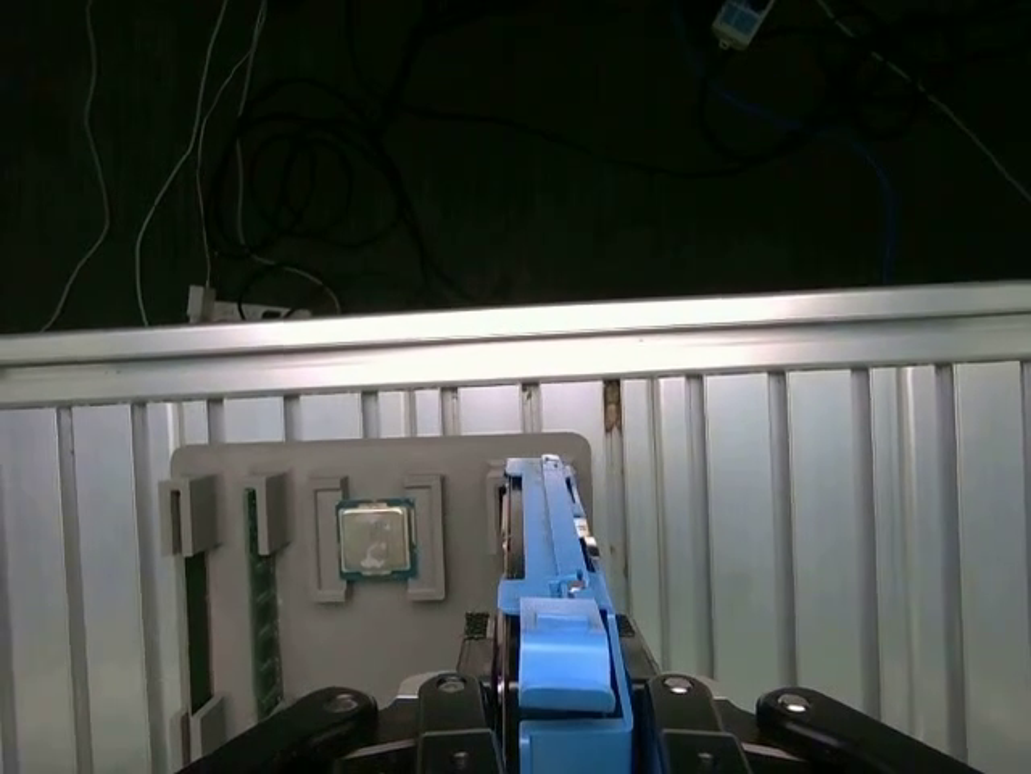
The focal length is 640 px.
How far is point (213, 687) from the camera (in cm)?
31.1
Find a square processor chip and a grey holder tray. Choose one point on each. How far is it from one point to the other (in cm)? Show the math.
Square processor chip: at (372, 539), depth: about 29.9 cm
Grey holder tray: at (216, 470), depth: about 31.2 cm
Gap in the image plane: about 8.6 cm
Depth gap = 31.2 - 29.9 = 1.3 cm
Straight-line distance = sqrt(gap in the image plane^2 + depth gap^2) = sqrt(8.6^2 + 1.3^2) = 8.7 cm
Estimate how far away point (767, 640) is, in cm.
31.1
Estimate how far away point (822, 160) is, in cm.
112.2
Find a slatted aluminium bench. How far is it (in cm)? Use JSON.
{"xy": [807, 532], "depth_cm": 30.9}
